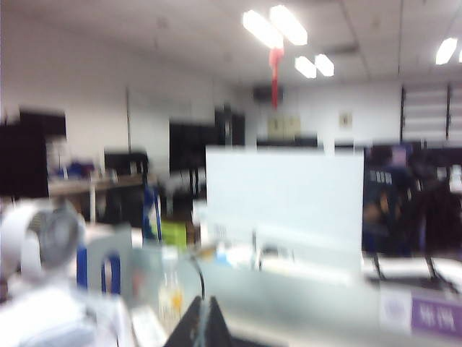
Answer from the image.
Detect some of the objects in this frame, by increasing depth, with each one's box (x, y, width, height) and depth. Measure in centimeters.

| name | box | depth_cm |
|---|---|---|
| purple and white sign | [380, 290, 82, 50] | 67.0 |
| clear plastic bottle | [158, 247, 25, 88] | 81.6 |
| white board | [206, 147, 157, 119] | 88.7 |
| green crate | [161, 220, 26, 30] | 117.8 |
| black monitor | [0, 124, 48, 74] | 140.0 |
| black monitor | [19, 108, 47, 29] | 383.8 |
| ceiling light | [270, 5, 38, 41] | 395.3 |
| ceiling light | [243, 10, 40, 38] | 411.5 |
| black monitor | [105, 151, 44, 24] | 451.0 |
| black monitor | [257, 137, 61, 11] | 486.7 |
| black monitor | [170, 123, 49, 49] | 494.7 |
| ceiling light | [436, 38, 22, 27] | 513.3 |
| ceiling light | [315, 54, 19, 23] | 579.5 |
| ceiling light | [295, 56, 21, 23] | 589.1 |

